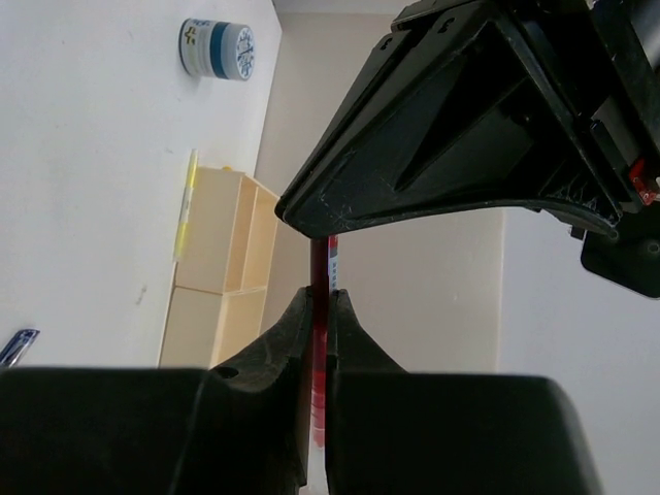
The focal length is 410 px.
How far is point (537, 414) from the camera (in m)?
0.031
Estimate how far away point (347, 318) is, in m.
0.111
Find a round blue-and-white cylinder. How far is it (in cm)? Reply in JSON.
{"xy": [213, 48], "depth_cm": 46.5}
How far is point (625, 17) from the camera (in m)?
0.112
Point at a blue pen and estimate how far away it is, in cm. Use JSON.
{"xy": [24, 339], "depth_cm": 31.6}
